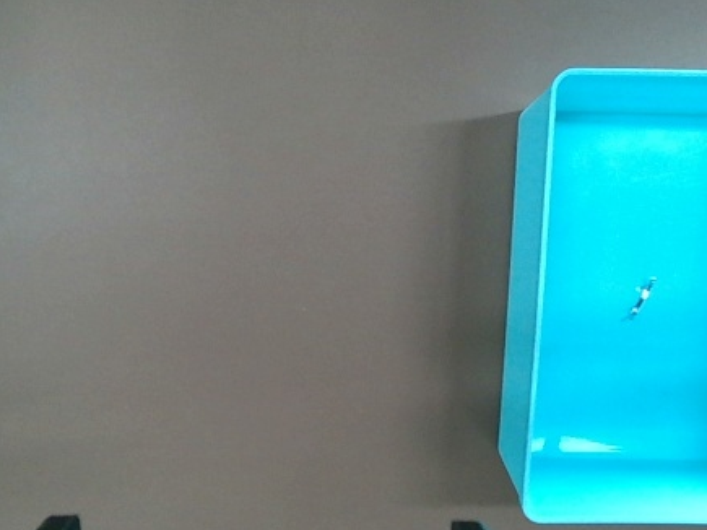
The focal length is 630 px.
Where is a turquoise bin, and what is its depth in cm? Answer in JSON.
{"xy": [663, 399], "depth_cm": 54.7}
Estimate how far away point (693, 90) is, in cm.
45.2
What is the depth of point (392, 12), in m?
0.509
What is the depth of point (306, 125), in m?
0.522
